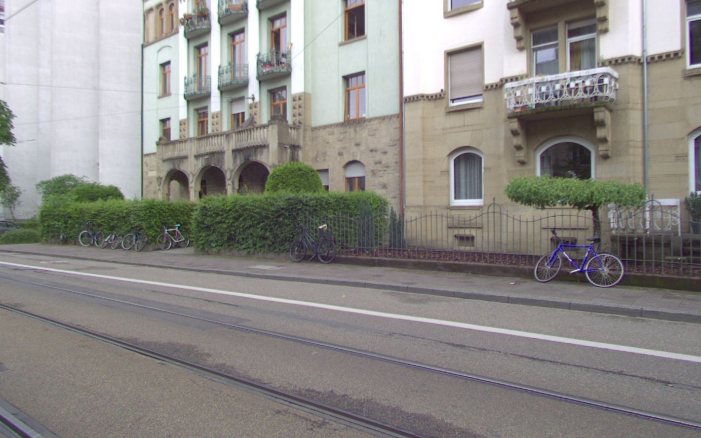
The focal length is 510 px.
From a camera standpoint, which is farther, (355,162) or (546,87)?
(355,162)

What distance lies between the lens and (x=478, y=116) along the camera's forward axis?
1802cm

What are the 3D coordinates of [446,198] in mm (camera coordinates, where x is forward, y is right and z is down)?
(18885, 3563, -755)

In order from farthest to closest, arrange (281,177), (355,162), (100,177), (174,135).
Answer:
(100,177)
(174,135)
(355,162)
(281,177)

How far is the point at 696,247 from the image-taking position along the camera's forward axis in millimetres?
11537

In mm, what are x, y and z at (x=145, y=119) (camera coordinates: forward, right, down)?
(32031, -13244, -6221)

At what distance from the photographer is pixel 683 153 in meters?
14.3

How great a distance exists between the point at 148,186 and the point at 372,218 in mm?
21339

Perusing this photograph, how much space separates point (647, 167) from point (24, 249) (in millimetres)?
26408

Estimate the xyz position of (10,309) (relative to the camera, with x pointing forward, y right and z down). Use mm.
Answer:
(8001, -5445, 1402)

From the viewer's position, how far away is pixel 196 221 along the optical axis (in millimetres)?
18374

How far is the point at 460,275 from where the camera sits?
38.3 feet

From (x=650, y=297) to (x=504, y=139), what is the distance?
365 inches

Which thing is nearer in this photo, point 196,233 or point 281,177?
point 281,177

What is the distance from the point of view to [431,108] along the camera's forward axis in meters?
19.1

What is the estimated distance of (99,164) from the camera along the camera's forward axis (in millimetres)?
41711

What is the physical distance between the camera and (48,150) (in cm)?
4599

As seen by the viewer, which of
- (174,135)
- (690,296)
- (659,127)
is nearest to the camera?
(690,296)

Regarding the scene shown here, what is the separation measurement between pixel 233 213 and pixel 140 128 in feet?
79.7

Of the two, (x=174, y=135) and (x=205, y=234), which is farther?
(x=174, y=135)

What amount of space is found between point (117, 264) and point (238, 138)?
28.3ft

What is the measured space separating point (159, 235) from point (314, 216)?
8550 millimetres

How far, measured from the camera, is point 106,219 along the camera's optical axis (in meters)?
22.7
